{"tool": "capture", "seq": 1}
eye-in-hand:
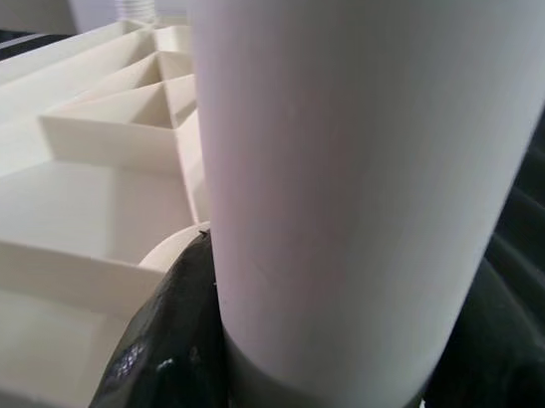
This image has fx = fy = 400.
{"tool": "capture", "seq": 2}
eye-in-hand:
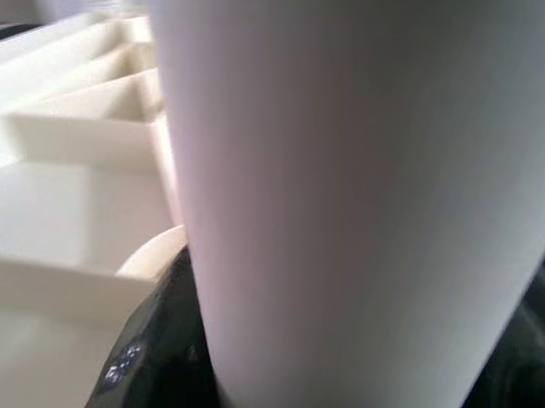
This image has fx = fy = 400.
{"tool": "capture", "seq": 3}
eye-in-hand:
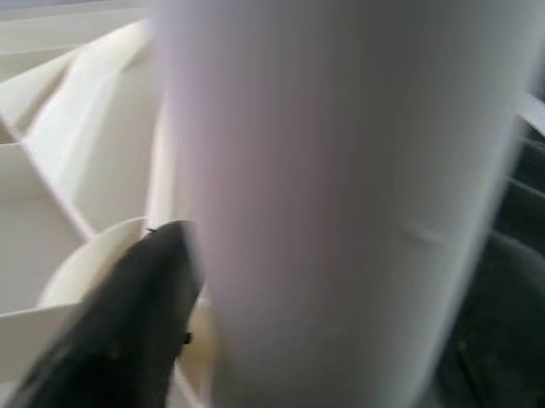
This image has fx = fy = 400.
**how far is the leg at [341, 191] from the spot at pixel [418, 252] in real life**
1.5 cm

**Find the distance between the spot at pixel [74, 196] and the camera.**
21.0 cm

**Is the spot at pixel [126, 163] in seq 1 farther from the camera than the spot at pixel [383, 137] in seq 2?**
yep

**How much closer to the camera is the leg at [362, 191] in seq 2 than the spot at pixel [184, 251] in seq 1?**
2.7 cm

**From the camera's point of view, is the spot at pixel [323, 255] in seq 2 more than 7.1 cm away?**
nope

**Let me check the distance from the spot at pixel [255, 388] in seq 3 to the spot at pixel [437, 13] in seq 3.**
5.9 cm

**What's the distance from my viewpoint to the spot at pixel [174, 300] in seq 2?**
6.2 cm

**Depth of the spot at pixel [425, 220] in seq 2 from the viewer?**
4.7 cm

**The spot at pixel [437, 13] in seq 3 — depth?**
4.6 cm

